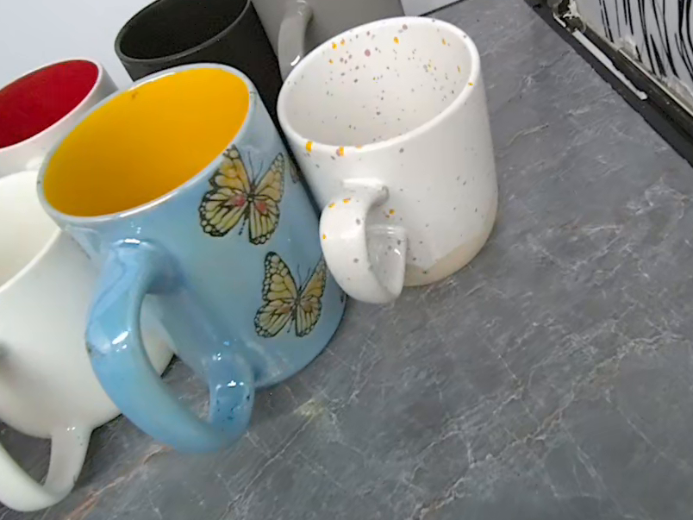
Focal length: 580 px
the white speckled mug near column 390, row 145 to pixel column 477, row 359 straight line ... 4 inches
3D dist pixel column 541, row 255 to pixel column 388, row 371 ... 4 inches
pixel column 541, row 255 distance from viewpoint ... 11 inches
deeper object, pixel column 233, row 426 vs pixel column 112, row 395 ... pixel column 233, row 426
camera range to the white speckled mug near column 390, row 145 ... 9 inches
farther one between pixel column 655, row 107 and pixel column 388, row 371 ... pixel column 655, row 107
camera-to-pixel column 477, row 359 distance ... 10 inches
